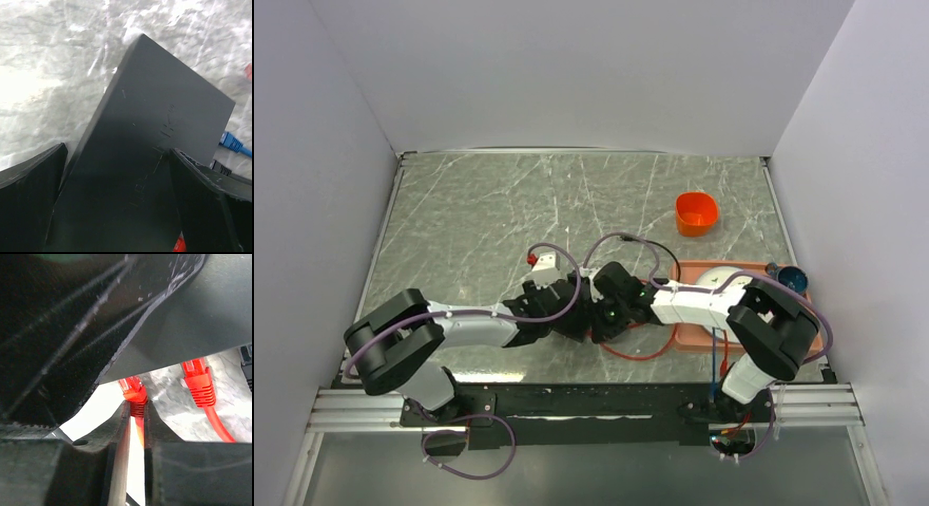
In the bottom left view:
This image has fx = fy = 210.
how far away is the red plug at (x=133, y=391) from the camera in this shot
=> The red plug at (x=133, y=391) sits about 14.1cm away.
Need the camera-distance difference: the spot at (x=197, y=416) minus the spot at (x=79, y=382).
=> My estimate is 7.1cm.
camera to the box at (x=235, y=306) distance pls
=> I'd estimate 8.3cm.
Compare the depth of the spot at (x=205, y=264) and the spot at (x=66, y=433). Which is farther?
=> It's the spot at (x=66, y=433).
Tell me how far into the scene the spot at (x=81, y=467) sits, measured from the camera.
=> The depth is 5.1cm.
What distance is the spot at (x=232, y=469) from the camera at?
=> The depth is 3.0cm.
